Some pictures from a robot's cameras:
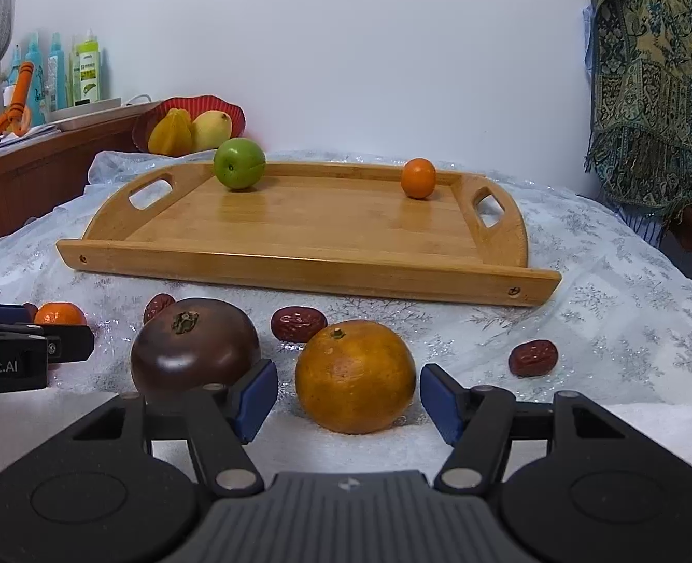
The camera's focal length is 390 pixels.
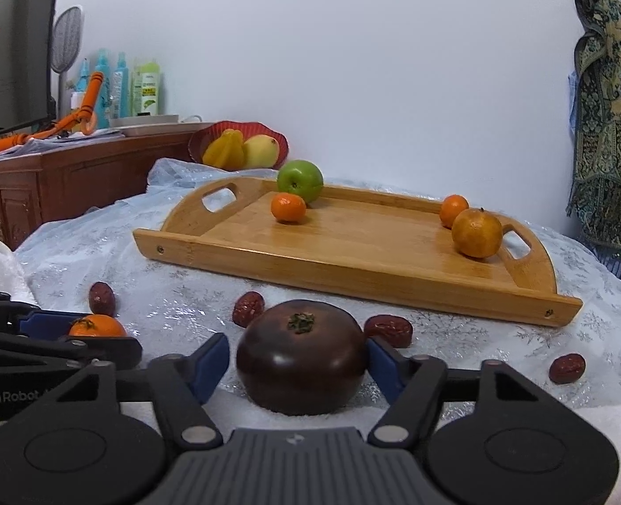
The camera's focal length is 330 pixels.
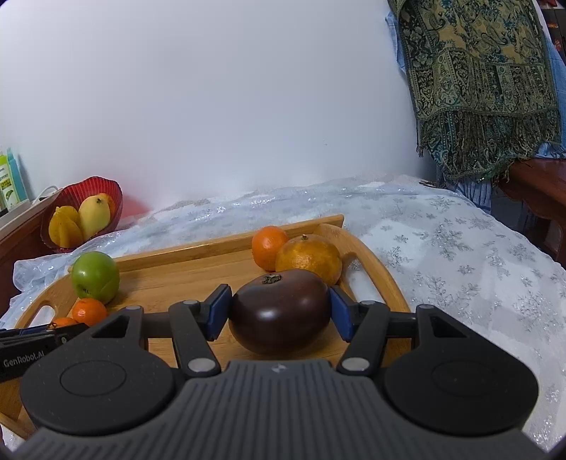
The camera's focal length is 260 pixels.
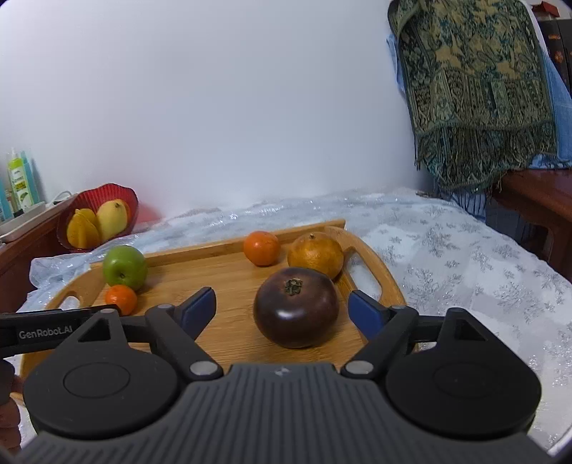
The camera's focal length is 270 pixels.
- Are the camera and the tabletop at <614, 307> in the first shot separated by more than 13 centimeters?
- Yes
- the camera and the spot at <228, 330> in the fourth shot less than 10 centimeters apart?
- No
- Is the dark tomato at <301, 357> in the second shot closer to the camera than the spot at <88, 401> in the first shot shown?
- Yes
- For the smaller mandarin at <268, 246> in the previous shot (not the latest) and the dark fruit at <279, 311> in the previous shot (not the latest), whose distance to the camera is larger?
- The smaller mandarin
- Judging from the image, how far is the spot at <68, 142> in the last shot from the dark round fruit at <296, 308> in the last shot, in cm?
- 79.7 centimeters
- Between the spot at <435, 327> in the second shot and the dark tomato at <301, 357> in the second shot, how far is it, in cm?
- 12.0 centimeters
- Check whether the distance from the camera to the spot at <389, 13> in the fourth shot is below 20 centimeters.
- No
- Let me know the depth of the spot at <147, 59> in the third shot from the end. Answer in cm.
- 66.4 centimeters
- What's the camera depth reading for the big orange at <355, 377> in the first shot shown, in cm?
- 12.7 centimeters
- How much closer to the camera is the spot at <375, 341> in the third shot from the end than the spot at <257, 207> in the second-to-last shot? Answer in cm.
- 31.3 centimeters
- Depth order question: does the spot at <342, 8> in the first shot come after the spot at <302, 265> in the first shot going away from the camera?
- Yes
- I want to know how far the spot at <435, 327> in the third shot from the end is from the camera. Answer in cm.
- 21.0 centimeters
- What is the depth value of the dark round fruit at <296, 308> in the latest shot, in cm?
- 17.4 centimeters
